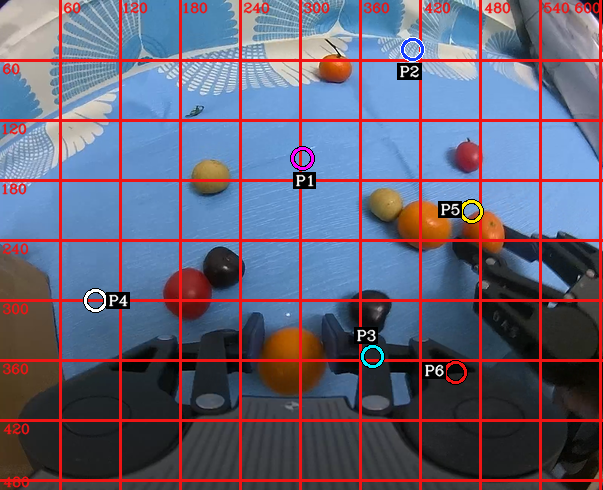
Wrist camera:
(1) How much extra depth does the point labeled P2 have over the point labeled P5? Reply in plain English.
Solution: 127 mm farther.
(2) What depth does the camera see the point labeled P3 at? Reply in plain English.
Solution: Around 84 mm.
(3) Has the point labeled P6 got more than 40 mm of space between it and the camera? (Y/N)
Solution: Y
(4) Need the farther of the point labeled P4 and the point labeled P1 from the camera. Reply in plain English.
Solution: The point labeled P1 is further away.
